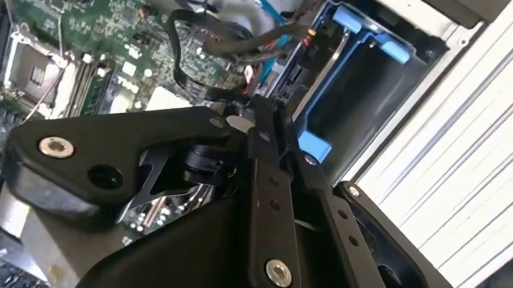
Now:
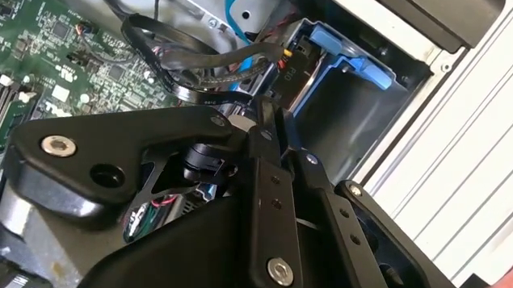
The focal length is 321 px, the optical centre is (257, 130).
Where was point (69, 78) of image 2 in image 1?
[135, 55]
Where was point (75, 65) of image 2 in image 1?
[140, 44]
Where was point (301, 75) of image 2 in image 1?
[325, 51]
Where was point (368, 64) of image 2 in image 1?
[388, 40]
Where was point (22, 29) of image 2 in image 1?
[98, 14]
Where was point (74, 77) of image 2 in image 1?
[140, 55]
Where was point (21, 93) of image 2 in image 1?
[99, 69]
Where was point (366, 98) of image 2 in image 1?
[395, 70]
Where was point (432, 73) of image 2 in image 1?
[448, 48]
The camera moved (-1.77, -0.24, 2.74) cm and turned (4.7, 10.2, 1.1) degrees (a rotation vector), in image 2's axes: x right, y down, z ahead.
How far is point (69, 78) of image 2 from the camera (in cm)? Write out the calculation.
Match in image 1: (135, 55)
Lens distortion: small
Without the rotation = (135, 55) rotated by (-4.7, -10.2, -1.1) degrees = (65, 80)
Disparity in x = 65 - 69 = -4 px, too small to triangulate
Estimated depth ≈ 29.3 cm
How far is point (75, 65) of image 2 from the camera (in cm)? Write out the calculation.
Match in image 1: (140, 44)
Lens distortion: small
Without the rotation = (140, 44) rotated by (-4.7, -10.2, -1.1) degrees = (71, 69)
Disparity in x = 71 - 75 = -4 px, too small to triangulate
Estimated depth ≈ 29.2 cm
